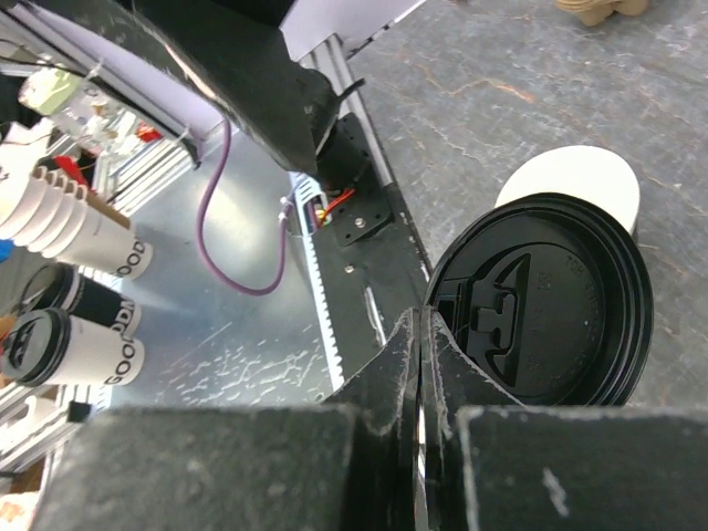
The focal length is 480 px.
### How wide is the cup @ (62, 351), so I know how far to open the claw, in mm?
Approx. 79 millimetres

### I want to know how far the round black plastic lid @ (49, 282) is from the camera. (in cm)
Approx. 57.4 centimetres

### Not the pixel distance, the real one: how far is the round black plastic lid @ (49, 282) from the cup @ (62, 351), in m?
Approx. 0.112 metres

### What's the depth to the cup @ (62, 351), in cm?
Approx. 51.5 centimetres

